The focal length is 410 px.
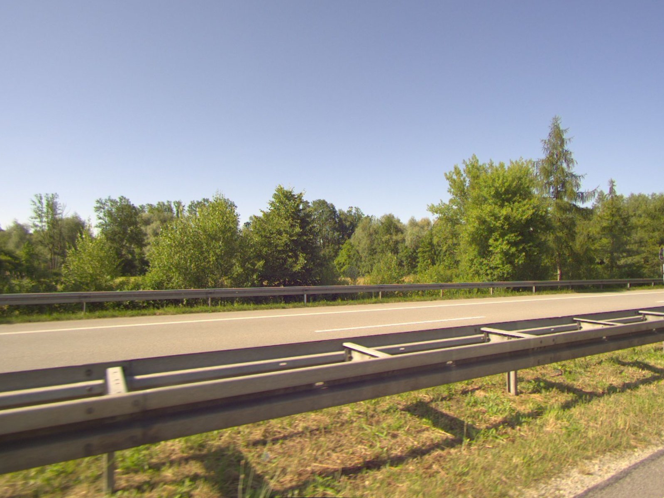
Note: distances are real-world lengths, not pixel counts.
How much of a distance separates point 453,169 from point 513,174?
34610 millimetres

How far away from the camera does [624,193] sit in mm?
82339

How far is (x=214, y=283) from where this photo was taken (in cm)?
1710

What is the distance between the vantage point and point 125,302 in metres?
15.7

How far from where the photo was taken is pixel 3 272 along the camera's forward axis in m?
13.9

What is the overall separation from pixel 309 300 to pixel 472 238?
52.3 feet

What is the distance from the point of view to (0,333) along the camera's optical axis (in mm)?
8465

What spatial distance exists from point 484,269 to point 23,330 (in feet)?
87.4

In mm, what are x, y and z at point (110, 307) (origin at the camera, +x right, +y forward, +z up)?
(-7195, 12943, -1833)

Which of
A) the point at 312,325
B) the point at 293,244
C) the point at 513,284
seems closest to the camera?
the point at 312,325

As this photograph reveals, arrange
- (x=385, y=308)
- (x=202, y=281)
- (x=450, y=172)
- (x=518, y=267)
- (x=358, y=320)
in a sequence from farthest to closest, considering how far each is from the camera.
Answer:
(x=450, y=172)
(x=518, y=267)
(x=202, y=281)
(x=385, y=308)
(x=358, y=320)

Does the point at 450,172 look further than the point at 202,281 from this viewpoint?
Yes

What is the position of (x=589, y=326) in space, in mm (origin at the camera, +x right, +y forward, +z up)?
(2931, 4792, -857)

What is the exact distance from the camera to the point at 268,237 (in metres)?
18.6

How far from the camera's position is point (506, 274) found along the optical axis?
28179 millimetres

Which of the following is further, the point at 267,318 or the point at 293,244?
the point at 293,244

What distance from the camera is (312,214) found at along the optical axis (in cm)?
2032

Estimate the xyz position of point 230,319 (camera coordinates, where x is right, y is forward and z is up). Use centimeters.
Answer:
(-280, 1111, -186)

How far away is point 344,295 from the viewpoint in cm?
2096

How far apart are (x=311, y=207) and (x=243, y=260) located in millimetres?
4885

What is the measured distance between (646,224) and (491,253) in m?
25.4

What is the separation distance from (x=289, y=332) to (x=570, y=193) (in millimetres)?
32350

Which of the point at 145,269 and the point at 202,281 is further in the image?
the point at 202,281
